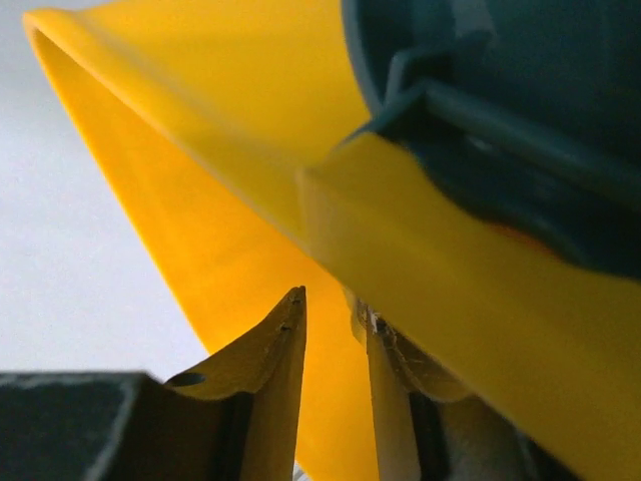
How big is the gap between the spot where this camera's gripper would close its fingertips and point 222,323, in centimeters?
5.7

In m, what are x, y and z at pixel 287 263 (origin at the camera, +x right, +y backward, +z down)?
(-0.014, -0.192, 0.010)

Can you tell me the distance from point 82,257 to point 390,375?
14.80 inches

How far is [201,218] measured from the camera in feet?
0.496

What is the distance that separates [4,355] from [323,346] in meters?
0.316

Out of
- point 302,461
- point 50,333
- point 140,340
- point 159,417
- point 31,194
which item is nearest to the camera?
point 159,417

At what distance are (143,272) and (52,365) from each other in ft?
0.356

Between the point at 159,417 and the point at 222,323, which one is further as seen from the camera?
the point at 222,323

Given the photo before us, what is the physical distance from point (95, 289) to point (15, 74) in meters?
0.182

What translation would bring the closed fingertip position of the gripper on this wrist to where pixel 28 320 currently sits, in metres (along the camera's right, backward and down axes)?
(-0.250, -0.221, 0.048)

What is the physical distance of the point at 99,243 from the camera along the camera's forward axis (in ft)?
1.279

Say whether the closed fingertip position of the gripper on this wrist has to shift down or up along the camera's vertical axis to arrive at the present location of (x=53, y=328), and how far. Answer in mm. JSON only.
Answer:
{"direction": "down", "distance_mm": 57}

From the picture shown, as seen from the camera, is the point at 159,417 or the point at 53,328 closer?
the point at 159,417

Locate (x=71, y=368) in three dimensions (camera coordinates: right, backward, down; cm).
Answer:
(-22.3, -39.6, 11.5)

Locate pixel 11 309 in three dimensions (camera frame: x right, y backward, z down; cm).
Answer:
(-25.2, -36.2, 5.6)

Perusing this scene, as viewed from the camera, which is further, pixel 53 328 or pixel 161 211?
pixel 53 328

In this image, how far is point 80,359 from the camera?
0.398 m

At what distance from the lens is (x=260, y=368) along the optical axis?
0.262 feet

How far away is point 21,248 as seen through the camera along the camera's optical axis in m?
0.358

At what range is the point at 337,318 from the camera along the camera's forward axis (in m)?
0.203

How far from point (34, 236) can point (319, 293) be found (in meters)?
0.283

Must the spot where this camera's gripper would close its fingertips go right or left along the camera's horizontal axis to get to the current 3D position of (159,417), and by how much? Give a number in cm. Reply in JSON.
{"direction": "left", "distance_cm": 2.0}

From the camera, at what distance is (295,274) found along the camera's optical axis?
19.9cm

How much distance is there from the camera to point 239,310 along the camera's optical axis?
184mm

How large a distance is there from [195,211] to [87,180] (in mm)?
280

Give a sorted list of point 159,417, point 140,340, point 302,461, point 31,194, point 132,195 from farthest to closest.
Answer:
1. point 140,340
2. point 31,194
3. point 302,461
4. point 132,195
5. point 159,417

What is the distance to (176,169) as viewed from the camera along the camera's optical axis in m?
0.134
